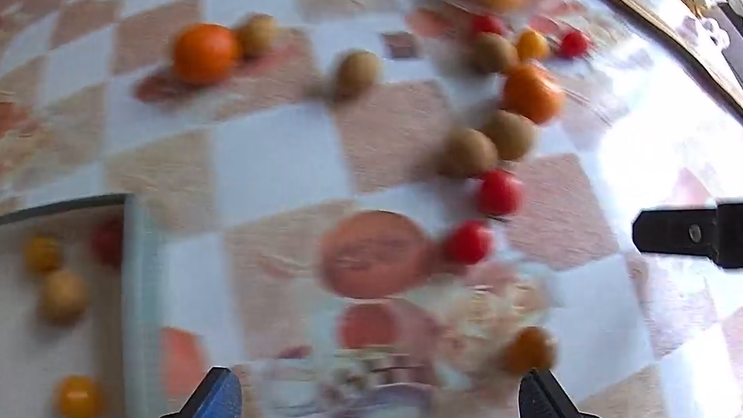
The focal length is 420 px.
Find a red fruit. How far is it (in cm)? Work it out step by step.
Location: (499, 195)
Edge pixels: (499, 169), (499, 216)
Apparent size = 216 - 169 = 47 px
Real size ~ 2.2 cm
Distance = focal length * real size / apparent size = 420 * 2.2 / 47 = 19.7 cm
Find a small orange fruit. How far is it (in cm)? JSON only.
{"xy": [206, 53], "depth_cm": 19.0}
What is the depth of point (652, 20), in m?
0.265
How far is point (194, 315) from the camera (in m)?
0.176
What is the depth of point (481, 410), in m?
0.175
